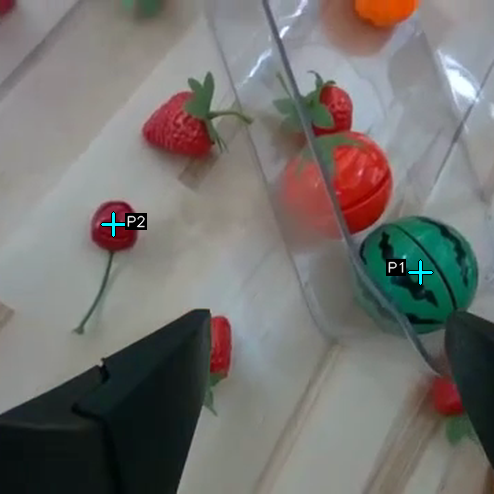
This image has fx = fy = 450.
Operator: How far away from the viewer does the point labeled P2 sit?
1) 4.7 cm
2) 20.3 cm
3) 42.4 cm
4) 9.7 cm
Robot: 2
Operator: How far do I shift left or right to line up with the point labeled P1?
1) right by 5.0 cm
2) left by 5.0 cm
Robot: 1
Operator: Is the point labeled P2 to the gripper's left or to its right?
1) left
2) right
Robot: 1
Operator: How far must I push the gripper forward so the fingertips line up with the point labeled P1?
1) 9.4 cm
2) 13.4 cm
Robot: 1
